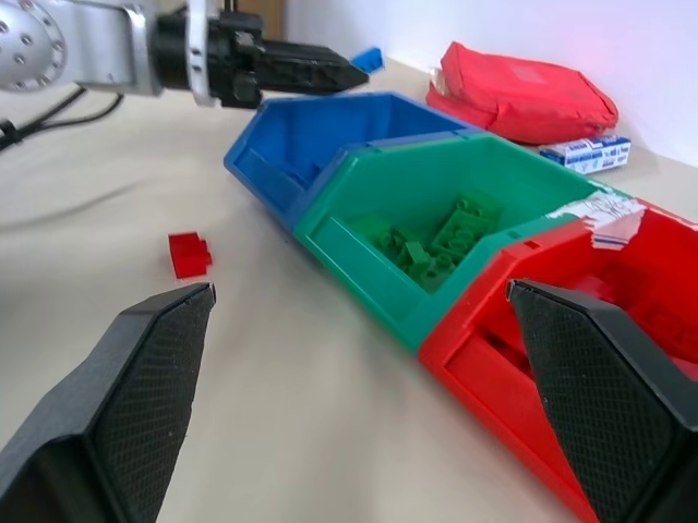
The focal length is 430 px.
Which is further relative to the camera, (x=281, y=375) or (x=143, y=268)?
(x=143, y=268)

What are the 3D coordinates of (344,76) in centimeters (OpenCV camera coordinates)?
(0.0, -12.7, 29.8)

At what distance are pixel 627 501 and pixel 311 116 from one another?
0.35 metres

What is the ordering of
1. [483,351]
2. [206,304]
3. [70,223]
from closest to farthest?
1. [206,304]
2. [483,351]
3. [70,223]

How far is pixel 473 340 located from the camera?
199 mm

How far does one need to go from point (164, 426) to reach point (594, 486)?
7.3 cm

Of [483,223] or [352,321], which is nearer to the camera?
[352,321]

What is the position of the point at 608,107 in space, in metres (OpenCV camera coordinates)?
(0.358, -0.207, 0.581)

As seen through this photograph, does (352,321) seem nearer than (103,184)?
Yes

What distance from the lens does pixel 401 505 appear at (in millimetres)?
177

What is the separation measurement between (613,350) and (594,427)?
1.4cm

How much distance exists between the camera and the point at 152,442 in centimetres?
6.9

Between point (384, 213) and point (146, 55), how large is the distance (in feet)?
0.61

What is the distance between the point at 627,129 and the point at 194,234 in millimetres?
662

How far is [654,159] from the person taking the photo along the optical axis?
599 mm

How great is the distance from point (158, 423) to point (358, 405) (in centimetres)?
15.6

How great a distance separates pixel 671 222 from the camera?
0.836 ft

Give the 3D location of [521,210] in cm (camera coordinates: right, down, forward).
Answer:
(13.1, -3.6, 31.7)

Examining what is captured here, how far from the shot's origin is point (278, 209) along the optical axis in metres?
0.30

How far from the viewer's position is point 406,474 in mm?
188

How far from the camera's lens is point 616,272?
26.8 cm

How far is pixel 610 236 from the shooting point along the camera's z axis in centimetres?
25.0

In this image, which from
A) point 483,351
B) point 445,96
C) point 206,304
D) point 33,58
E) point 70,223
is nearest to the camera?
point 206,304
